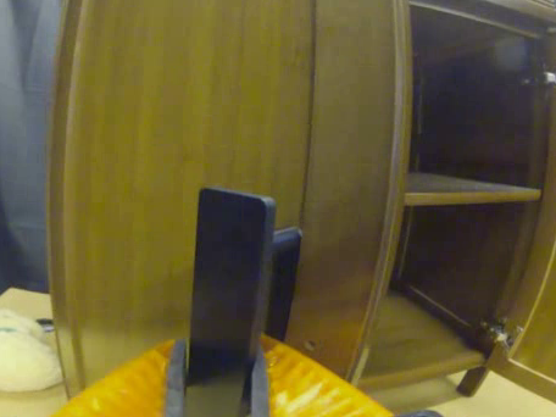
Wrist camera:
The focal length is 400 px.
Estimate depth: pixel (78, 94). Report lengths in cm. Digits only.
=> 30.7
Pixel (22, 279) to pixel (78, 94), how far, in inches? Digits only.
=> 39.9
